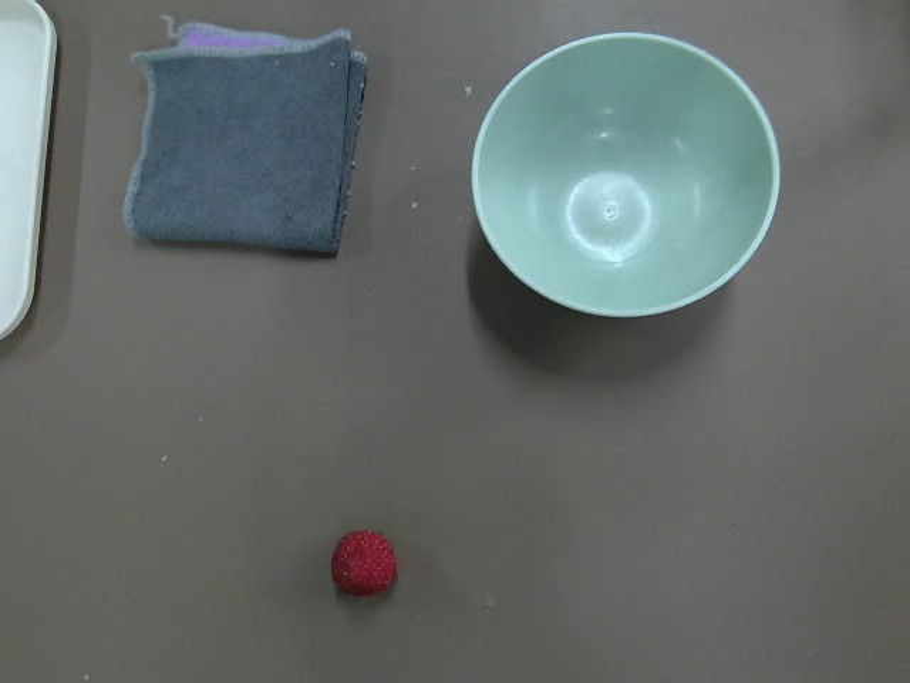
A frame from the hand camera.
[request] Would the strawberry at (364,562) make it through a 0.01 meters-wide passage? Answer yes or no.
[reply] no
